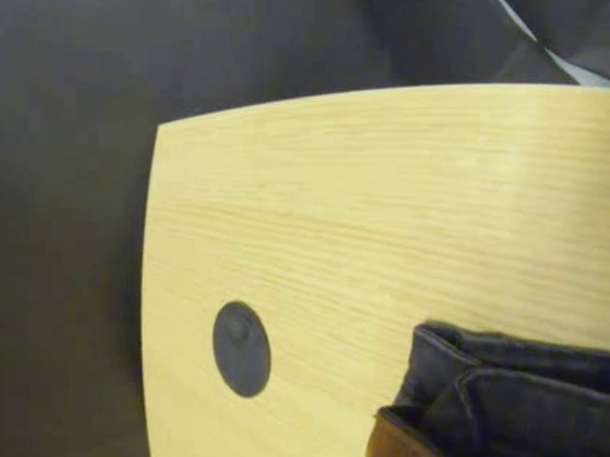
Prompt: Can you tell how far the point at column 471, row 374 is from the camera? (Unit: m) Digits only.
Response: 0.142

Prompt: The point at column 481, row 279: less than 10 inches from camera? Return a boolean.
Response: true

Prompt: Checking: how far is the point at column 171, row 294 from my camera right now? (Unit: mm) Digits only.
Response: 321

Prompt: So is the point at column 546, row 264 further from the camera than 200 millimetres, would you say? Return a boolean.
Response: false

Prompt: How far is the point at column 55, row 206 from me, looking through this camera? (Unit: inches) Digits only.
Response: 12.3

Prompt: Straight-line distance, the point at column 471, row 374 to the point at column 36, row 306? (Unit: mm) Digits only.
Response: 301

